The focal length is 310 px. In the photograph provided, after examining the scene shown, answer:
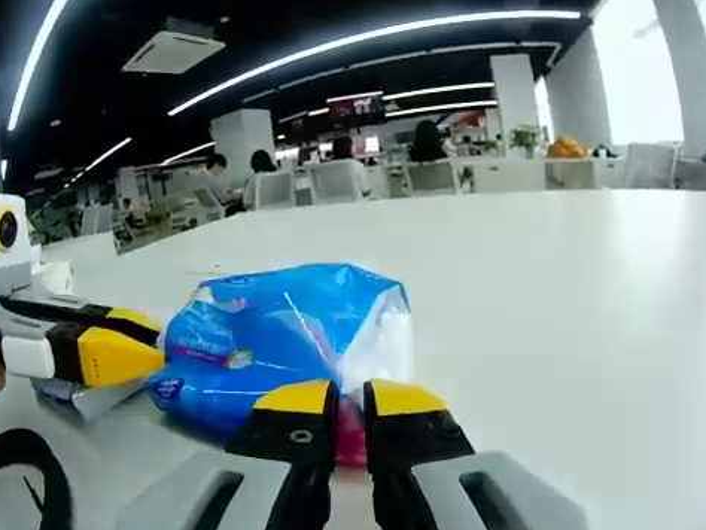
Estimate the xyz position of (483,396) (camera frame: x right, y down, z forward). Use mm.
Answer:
(69, 71, 148)

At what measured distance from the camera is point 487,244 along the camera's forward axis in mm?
383

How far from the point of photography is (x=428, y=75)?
4.517 meters

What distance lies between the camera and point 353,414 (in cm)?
11.8

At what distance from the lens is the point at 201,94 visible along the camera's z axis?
3956 millimetres

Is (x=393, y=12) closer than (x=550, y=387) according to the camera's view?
No

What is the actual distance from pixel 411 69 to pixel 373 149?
2464mm

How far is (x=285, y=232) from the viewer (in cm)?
64.3

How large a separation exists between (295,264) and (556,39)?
5.700m

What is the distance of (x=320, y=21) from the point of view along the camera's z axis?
300.0 centimetres

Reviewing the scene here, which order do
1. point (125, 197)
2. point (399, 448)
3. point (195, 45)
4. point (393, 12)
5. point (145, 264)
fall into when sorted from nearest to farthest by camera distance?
point (399, 448), point (145, 264), point (195, 45), point (393, 12), point (125, 197)

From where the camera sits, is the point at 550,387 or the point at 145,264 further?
the point at 145,264

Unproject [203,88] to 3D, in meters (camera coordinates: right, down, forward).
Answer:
(-2.270, -2.636, 3.854)

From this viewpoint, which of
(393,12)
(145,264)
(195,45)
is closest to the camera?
(145,264)

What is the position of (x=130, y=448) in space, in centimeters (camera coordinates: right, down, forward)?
(-12.4, 10.8, 12.3)

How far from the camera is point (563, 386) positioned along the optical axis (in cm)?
13.5

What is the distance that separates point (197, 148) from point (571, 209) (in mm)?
5579

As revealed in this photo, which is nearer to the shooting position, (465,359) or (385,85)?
(465,359)

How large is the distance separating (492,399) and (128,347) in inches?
7.41

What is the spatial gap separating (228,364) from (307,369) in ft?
0.145

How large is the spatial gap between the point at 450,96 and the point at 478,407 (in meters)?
5.480

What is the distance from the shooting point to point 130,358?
12.7cm

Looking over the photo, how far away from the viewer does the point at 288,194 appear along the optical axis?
125.10 inches
